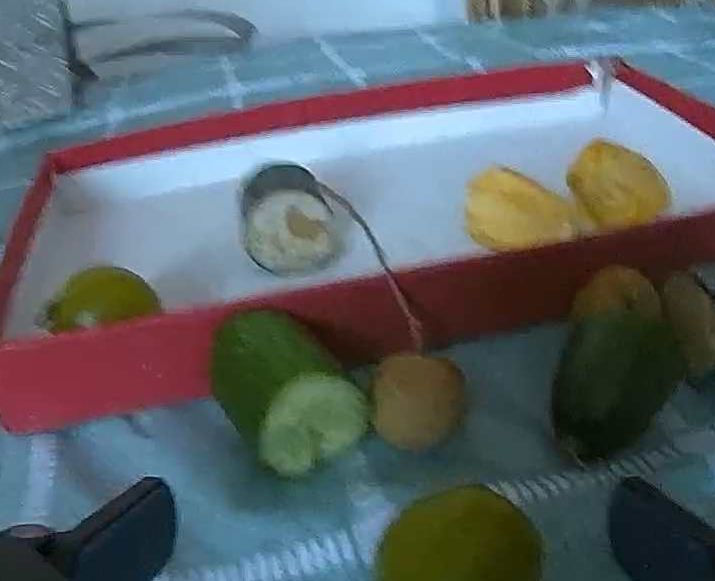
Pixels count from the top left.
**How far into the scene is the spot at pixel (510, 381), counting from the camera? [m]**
I'd estimate 0.218 m.

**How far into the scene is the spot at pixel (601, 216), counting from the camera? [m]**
I'd estimate 0.293 m.

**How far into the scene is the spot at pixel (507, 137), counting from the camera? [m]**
I'd estimate 0.391 m.

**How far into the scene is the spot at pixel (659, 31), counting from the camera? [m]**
I'd estimate 0.627 m.

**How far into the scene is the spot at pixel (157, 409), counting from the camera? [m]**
I'd estimate 0.222 m.

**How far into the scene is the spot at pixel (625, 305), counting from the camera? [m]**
I'd estimate 0.211 m.

